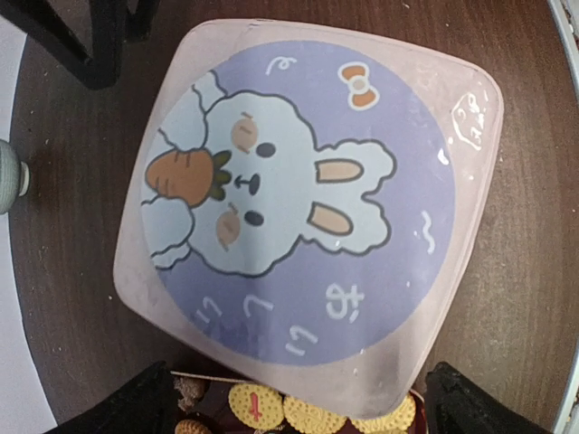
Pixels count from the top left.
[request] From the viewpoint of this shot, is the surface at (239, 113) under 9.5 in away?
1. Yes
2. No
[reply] 1.
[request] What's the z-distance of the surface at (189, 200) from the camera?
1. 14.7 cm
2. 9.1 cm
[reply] 1.
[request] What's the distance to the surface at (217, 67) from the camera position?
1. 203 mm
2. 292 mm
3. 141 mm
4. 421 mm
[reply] 3.
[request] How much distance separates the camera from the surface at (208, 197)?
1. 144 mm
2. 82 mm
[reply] 1.
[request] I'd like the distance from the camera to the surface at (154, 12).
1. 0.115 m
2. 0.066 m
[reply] 1.
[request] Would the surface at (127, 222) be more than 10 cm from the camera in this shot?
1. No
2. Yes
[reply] 2.
